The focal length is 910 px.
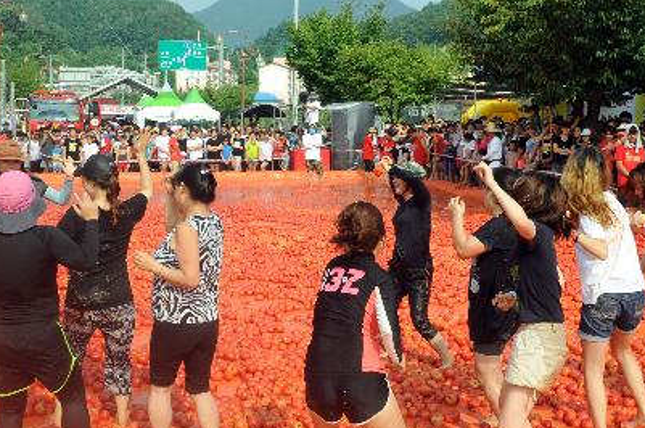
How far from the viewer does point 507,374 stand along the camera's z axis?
539 cm

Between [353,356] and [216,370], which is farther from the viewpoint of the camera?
[216,370]

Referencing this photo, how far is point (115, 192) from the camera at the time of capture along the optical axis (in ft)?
19.8

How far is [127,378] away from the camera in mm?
6546

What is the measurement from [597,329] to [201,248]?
8.74ft

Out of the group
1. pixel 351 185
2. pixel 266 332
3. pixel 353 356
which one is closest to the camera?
pixel 353 356

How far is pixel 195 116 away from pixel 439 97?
11.8 metres

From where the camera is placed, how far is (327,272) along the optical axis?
5.01 m

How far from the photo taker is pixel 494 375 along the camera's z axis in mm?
6344

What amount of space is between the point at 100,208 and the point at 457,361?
399 centimetres

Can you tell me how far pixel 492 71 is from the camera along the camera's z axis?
74.1ft

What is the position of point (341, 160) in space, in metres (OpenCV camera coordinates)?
(0.70, -1.94, 32.43)

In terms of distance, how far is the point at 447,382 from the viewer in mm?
7732

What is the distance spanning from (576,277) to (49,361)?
9.05 meters

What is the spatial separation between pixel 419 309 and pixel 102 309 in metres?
2.77

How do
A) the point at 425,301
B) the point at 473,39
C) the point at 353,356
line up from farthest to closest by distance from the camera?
1. the point at 473,39
2. the point at 425,301
3. the point at 353,356

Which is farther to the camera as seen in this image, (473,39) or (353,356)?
(473,39)

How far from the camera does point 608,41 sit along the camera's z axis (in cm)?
1901

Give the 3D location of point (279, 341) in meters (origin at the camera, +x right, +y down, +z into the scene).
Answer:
(-0.44, 1.29, 9.21)

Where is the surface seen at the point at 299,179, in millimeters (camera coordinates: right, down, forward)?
(-720, -1125, 29351)

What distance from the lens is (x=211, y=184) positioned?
551cm

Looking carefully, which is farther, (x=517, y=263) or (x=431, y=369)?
(x=431, y=369)

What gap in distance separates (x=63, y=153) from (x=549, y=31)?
664 inches
